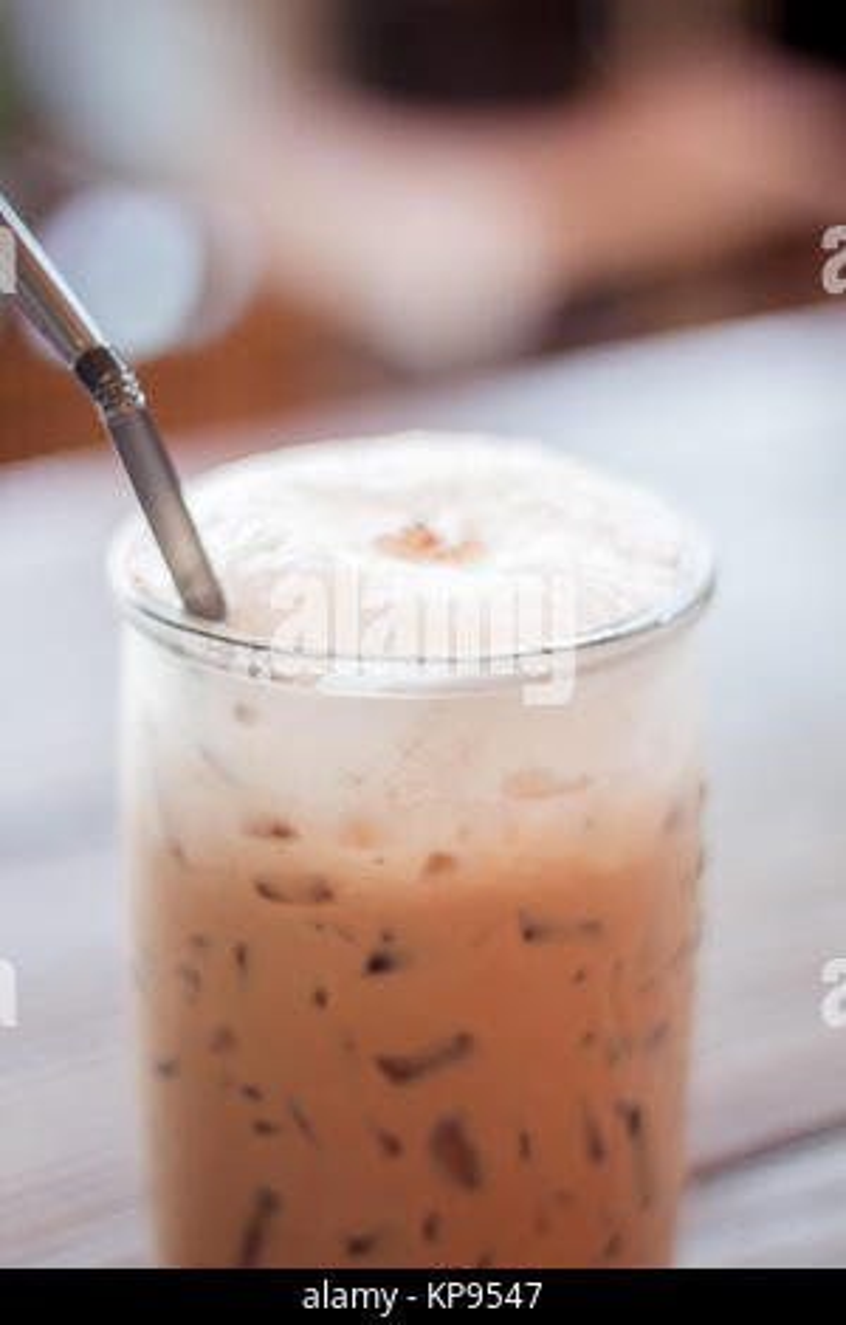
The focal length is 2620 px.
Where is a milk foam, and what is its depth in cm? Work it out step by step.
Pixel: (427, 528)
Endpoints: (139, 534), (681, 534)
Size in the image = 681 - 139 = 542 px
Physical size ≈ 7.5 cm
Distance = focal length · physical size / size in the image = 2620 · 7.5 / 542 = 36.3 cm
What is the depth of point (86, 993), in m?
0.452
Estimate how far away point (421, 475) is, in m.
0.382
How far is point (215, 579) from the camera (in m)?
0.346
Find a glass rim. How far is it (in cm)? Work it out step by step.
Pixel: (576, 644)
Endpoints: (125, 615), (706, 604)
Size in the image = √((706 - 125)² + (615 - 604)²) = 581 px
Physical size ≈ 7.7 cm
Distance = focal length · physical size / size in the image = 2620 · 7.7 / 581 = 34.7 cm
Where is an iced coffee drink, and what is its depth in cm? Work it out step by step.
Pixel: (413, 864)
Endpoints: (407, 1264), (418, 435)
Size in the image = √((418 - 407)² + (1264 - 435)²) = 829 px
Physical size ≈ 11.1 cm
Distance = focal length · physical size / size in the image = 2620 · 11.1 / 829 = 35.1 cm
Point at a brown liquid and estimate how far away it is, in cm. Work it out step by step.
Pixel: (415, 1047)
Endpoints: (145, 1052), (686, 1041)
Size in the image = √((686 - 145)² + (1052 - 1041)²) = 541 px
Physical size ≈ 7.3 cm
Distance = focal length · physical size / size in the image = 2620 · 7.3 / 541 = 35.4 cm
